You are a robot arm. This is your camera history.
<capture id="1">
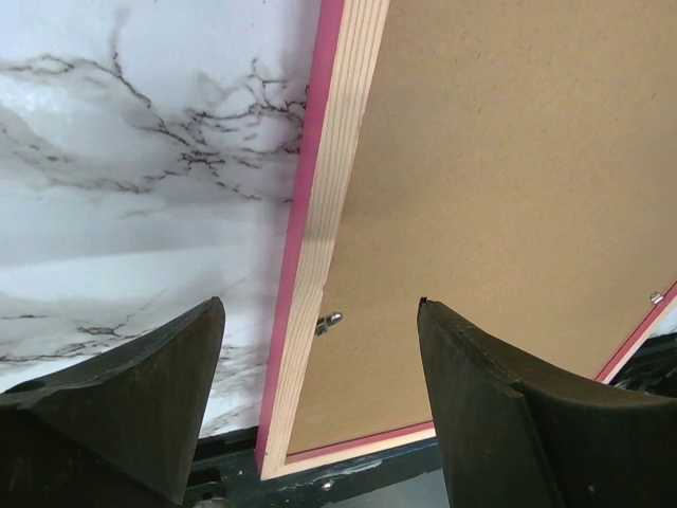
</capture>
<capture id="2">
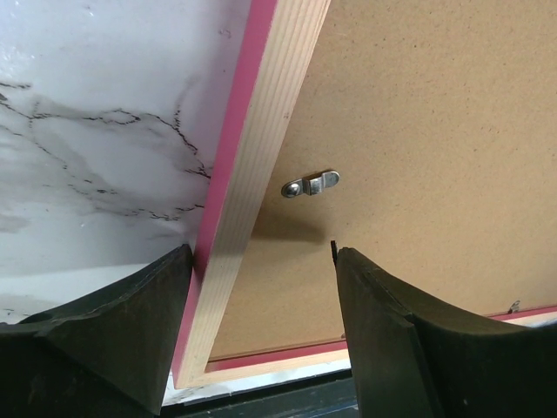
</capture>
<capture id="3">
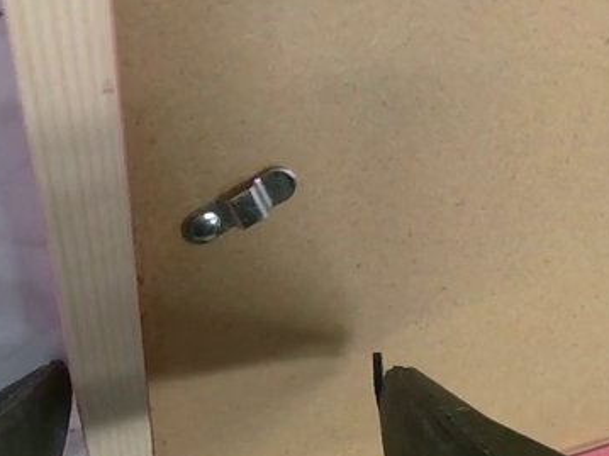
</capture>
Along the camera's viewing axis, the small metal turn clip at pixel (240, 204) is 13.4 centimetres out.
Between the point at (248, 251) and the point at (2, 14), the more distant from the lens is the point at (248, 251).
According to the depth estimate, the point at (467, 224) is 16.2 centimetres from the camera.
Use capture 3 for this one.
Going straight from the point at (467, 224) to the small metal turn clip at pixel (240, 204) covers 5.9 centimetres.
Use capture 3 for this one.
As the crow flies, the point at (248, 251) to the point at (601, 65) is 8.7 centimetres.
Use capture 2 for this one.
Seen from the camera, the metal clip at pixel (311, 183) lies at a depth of 13.6 centimetres.
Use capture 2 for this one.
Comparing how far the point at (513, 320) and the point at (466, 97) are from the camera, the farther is the point at (513, 320).
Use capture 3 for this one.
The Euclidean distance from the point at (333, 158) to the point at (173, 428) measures 7.6 centimetres.
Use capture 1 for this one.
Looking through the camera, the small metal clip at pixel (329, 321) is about 20.9 centimetres away.
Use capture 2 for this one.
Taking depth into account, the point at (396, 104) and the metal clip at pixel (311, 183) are 4.4 centimetres apart.
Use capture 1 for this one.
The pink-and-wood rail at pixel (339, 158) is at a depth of 14.7 centimetres.
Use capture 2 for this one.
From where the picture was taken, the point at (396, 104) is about 12.8 centimetres away.
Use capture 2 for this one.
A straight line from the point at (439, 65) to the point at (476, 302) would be 22.3 centimetres long.
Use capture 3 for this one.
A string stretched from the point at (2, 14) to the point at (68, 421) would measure 8.4 centimetres.
